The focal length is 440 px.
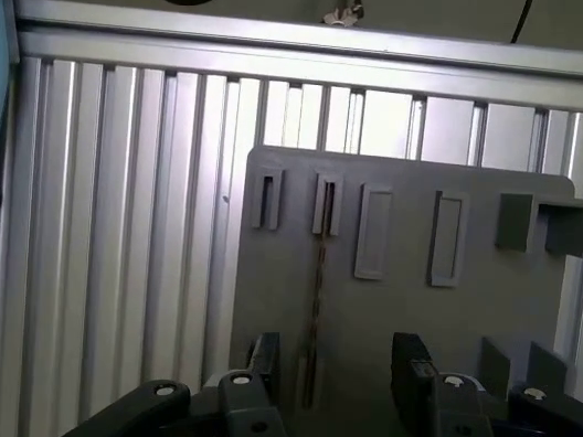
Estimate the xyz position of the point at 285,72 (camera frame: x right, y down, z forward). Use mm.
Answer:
(-4, -92, 273)

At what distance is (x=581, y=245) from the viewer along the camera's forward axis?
239 mm

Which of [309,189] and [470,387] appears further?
[309,189]

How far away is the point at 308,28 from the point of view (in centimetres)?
27.1

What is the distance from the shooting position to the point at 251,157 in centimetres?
26.8

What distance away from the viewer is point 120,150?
0.915 feet

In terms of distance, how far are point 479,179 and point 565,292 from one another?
9.6 cm

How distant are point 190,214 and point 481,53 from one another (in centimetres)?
21.1

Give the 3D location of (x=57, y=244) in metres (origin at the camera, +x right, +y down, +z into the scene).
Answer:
(-0.151, 0.017, 0.284)

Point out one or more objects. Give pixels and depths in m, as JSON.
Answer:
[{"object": "grey tray", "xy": [477, 319], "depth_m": 0.274}]

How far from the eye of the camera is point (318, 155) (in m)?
0.27

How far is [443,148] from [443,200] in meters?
0.04

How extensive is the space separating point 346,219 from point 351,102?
75 millimetres

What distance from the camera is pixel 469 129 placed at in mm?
272

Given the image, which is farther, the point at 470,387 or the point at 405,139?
the point at 405,139

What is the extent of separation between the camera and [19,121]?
278 millimetres

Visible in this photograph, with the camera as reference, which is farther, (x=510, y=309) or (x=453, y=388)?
(x=510, y=309)

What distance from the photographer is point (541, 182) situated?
26.8 centimetres
